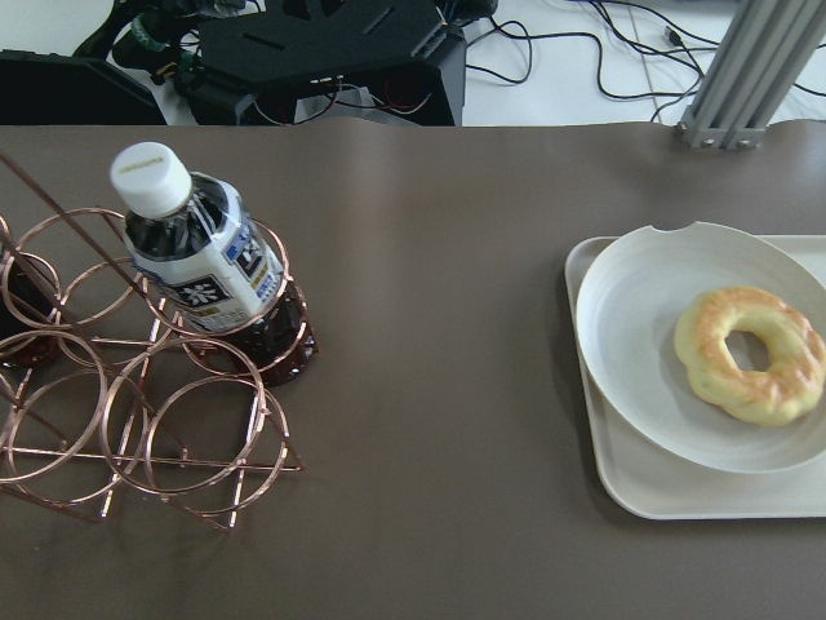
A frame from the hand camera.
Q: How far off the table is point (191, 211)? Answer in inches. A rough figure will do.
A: Its height is 8 in.
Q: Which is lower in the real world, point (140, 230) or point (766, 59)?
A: It's point (766, 59).
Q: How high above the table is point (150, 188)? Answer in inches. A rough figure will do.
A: It's 8 in up.
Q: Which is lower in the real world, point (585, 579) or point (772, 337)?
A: It's point (585, 579).
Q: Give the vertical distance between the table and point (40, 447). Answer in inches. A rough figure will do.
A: Its height is 0 in.
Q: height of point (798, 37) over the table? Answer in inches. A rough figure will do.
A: Its height is 5 in.
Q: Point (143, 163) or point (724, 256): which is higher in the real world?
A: It's point (143, 163).
